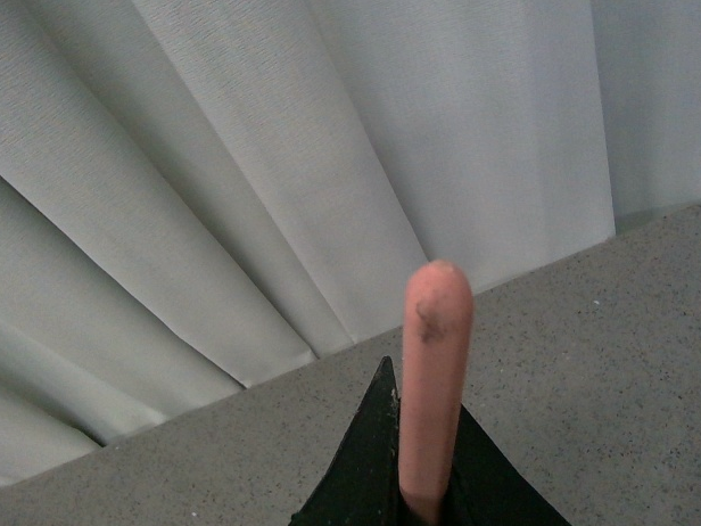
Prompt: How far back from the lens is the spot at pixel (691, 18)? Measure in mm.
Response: Looks like 313 millimeters.

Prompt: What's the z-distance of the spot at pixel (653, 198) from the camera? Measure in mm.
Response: Estimated at 428 millimeters.

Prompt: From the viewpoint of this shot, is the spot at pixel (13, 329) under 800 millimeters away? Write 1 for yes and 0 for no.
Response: 1

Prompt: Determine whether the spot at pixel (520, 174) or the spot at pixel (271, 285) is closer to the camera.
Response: The spot at pixel (520, 174) is the nearer one.

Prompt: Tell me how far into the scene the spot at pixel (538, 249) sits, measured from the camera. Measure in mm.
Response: About 403 millimeters from the camera.

